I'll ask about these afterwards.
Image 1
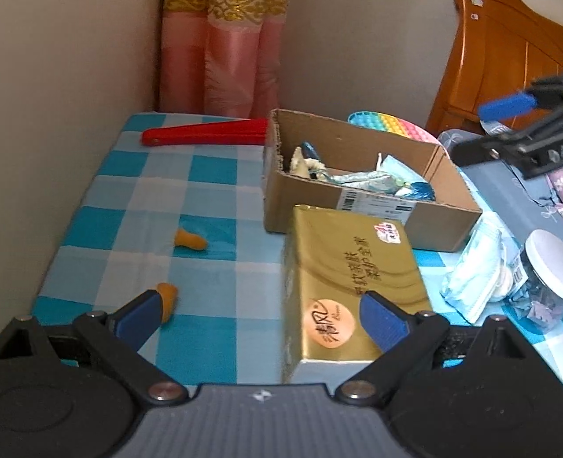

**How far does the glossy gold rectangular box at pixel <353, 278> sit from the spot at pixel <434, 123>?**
111.2 cm

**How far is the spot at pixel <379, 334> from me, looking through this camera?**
12.2 cm

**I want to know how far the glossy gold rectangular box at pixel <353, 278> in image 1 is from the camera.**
20.4 cm

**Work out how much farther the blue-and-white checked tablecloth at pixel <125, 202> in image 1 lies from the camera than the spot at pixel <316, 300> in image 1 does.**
11.8 cm

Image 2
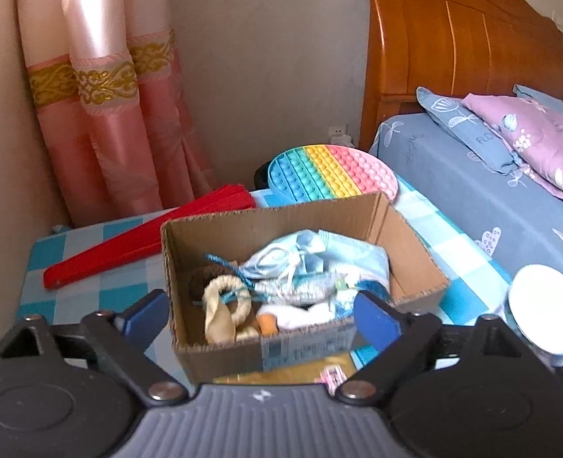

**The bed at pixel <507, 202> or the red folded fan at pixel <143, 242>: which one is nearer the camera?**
the red folded fan

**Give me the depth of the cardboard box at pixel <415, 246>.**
28.8 cm

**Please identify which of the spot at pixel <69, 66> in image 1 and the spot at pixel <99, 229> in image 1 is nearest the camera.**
the spot at pixel <69, 66> in image 1

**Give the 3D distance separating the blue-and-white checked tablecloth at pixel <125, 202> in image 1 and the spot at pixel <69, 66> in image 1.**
14.8 cm

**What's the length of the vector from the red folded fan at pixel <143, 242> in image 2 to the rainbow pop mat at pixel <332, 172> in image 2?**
28.9 cm

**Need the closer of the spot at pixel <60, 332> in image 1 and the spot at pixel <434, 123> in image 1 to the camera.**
the spot at pixel <60, 332> in image 1

